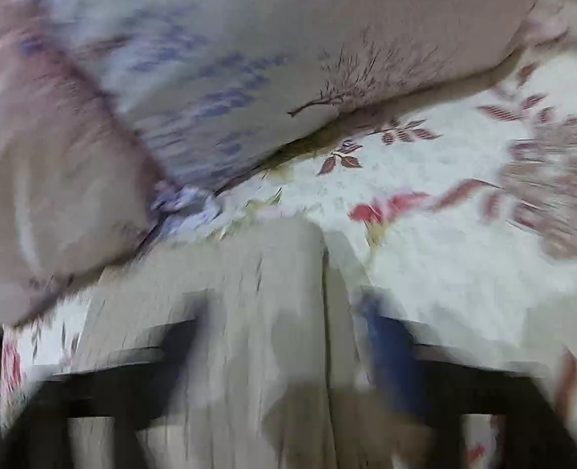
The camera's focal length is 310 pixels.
Input: Tell me the distance from the camera to pixel (165,33).
Output: Looks like 16.5 cm.
Input: Depth ordering question: pixel (110,212) in front of pixel (97,106) relative to the camera?
Output: No.
Input: Range to pixel (152,238)?
Output: 29.8 cm from the camera.
